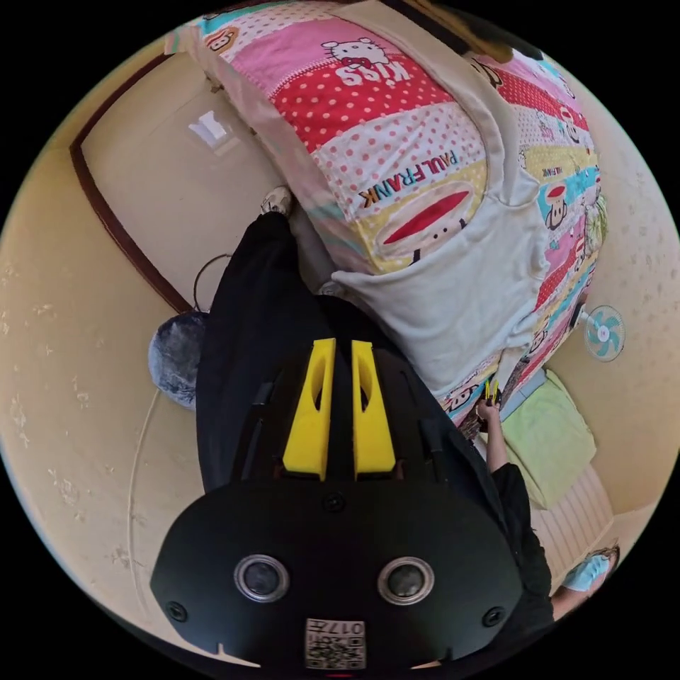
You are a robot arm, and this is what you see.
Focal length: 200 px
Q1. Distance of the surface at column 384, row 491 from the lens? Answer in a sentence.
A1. From the lens, the surface at column 384, row 491 is about 4.8cm away.

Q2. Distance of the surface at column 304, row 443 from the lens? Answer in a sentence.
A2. From the lens, the surface at column 304, row 443 is about 6.7cm away.

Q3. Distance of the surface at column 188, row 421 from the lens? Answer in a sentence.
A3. From the lens, the surface at column 188, row 421 is about 47.3cm away.

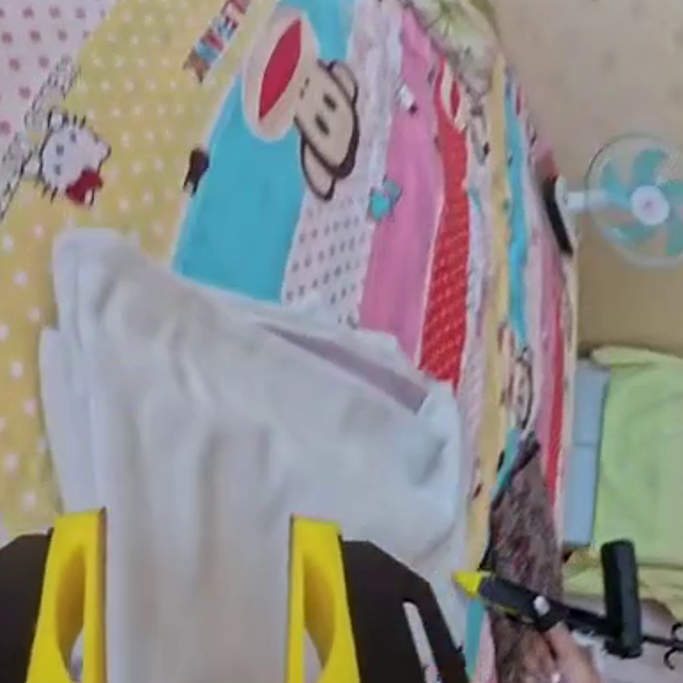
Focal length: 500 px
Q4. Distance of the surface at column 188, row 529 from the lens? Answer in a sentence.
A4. From the lens, the surface at column 188, row 529 is about 25.8cm away.

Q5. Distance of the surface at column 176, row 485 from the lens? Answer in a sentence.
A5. From the lens, the surface at column 176, row 485 is about 25.9cm away.

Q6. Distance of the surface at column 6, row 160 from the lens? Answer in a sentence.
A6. From the lens, the surface at column 6, row 160 is about 22.2cm away.

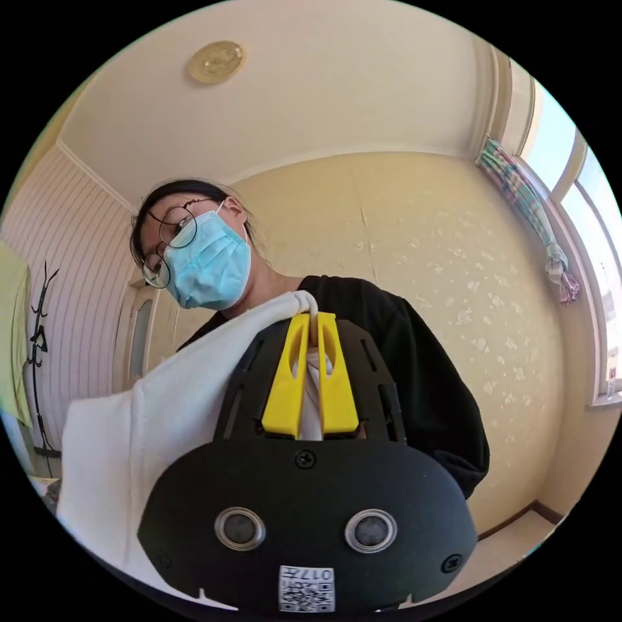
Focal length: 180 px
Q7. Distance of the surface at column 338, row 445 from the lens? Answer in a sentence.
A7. From the lens, the surface at column 338, row 445 is about 5.0cm away.

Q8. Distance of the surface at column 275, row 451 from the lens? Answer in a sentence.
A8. From the lens, the surface at column 275, row 451 is about 4.8cm away.

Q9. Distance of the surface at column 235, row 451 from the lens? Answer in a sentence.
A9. From the lens, the surface at column 235, row 451 is about 4.7cm away.

